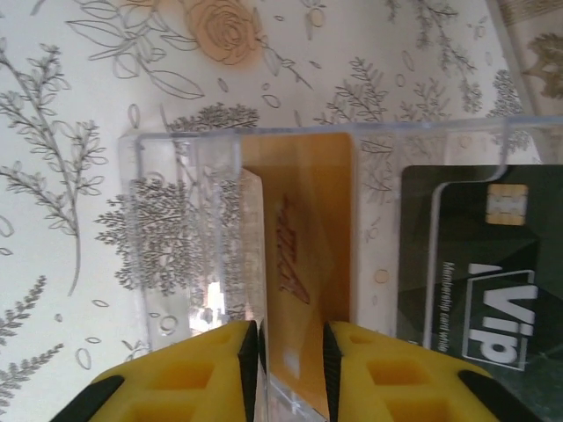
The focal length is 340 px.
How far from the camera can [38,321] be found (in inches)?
5.04

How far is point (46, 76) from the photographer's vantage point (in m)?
0.12

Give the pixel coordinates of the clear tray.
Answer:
(186, 221)

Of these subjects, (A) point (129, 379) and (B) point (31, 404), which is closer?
(A) point (129, 379)

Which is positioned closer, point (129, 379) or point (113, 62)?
point (129, 379)

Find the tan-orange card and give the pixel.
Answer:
[303, 229]

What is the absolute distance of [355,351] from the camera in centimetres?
7.2

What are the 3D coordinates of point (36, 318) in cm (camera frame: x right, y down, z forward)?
(-9.3, 4.0, 12.7)

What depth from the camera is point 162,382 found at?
0.224 ft

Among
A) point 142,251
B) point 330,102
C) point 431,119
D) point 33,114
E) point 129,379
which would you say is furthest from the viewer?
point 431,119

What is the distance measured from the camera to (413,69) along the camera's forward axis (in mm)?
183

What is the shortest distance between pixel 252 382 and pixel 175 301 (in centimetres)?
7.2

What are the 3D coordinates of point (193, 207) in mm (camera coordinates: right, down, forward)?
(-38, -2, 146)

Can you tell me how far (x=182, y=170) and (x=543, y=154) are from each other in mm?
253

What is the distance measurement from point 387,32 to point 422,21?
25mm

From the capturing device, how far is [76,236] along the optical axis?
12.9 centimetres

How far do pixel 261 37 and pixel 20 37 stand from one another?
0.283 feet

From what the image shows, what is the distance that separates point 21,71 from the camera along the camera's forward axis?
114 millimetres

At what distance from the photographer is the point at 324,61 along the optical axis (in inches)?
6.30
